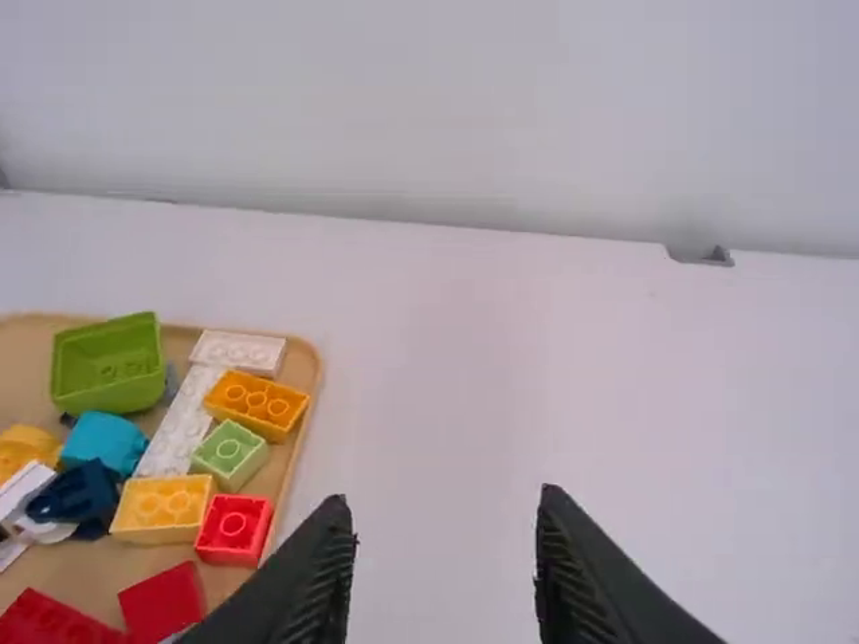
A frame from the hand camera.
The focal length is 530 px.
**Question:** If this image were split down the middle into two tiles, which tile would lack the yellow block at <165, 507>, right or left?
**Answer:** right

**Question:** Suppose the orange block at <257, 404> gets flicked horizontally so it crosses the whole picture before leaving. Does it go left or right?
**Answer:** right

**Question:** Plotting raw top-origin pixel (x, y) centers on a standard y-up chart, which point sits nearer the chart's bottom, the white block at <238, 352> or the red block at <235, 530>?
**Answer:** the white block

